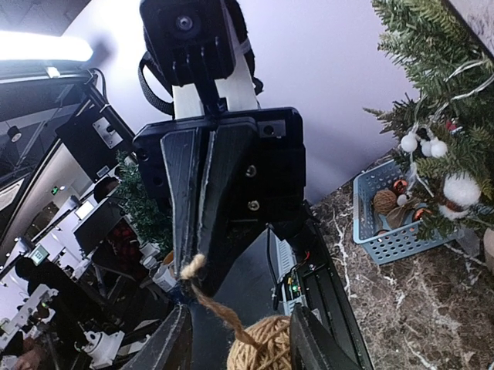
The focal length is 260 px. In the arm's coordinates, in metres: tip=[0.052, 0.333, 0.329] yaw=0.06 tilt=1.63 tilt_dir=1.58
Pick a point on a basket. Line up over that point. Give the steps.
Basket: pixel (397, 244)
Going straight down, the gripper lands at: (241, 319)
Gap right in the picture ~ 0.119 m
Gap up in the picture ~ 0.254 m
Picture right, in the arm's axes = (cos(yaw), sin(yaw)) = (cos(0.06), sin(0.06)) = (0.998, 0.060)
Picture up, in the arm's axes = (-sin(yaw), cos(yaw)) = (-0.060, 0.998)
Move = gap right * picture right + gap up * picture up = 0.119 * (0.998, 0.060) + 0.254 * (-0.060, 0.998) = (0.104, 0.261) m
Goal = tip + move = (0.052, 0.333) + (0.104, 0.261) = (0.156, 0.594) m
Length of the move = sqrt(0.104**2 + 0.261**2) = 0.281 m
Already lined up (within 0.02 m)? 0.281 >= 0.02, so no
